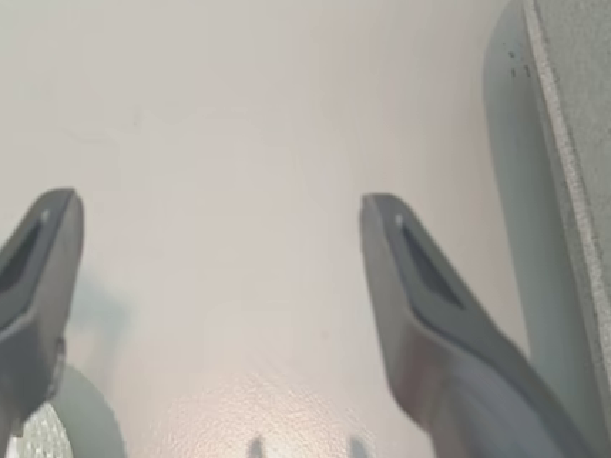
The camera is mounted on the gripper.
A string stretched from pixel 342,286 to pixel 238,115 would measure 12.5 cm.
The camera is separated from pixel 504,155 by 42.6 cm.
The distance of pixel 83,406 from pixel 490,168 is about 26.5 cm.
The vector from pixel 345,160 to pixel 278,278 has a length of 8.4 cm.
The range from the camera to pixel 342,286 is 39.6 cm.
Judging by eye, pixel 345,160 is 42.5 cm from the camera.
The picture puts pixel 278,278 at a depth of 39.7 cm.
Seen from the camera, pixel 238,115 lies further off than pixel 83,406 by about 6.6 cm.
